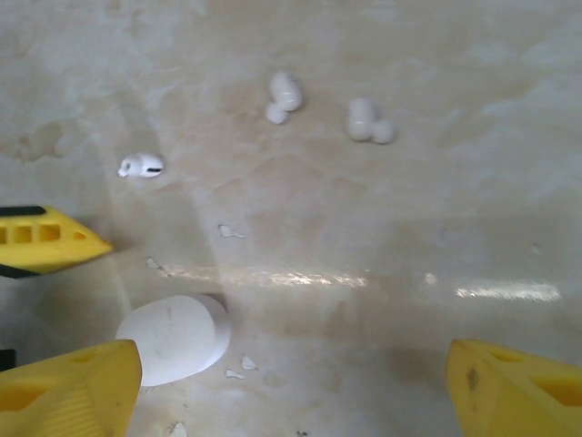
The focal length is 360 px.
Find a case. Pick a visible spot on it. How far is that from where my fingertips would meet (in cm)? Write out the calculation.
Where the fingertips would meet: at (293, 357), depth ≈ 9.3 cm
Case: at (173, 337), depth ≈ 17.4 cm
Forward = object depth - fingertip depth = 17.4 - 9.3 = 8.1 cm
Right of the fingertips ≈ -5.8 cm
Down from the fingertips ≈ 2.1 cm
Total distance = √(forward² + right² + down²) = √(8.1² + (-5.8)² + 2.1²) = 10.2 cm
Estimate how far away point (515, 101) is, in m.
0.172
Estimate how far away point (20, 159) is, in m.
0.254
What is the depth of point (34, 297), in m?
0.234
